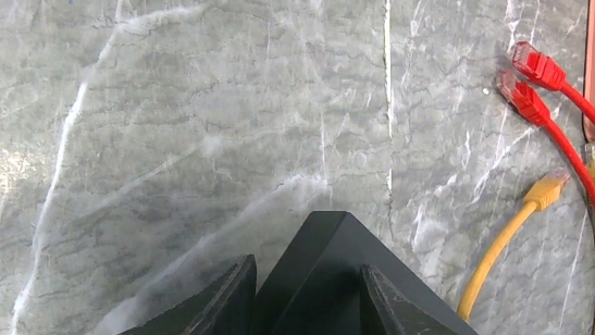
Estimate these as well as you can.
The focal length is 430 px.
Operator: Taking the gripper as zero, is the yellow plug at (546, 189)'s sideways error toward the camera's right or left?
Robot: Right
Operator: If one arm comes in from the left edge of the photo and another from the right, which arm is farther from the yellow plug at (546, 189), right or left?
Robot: Left
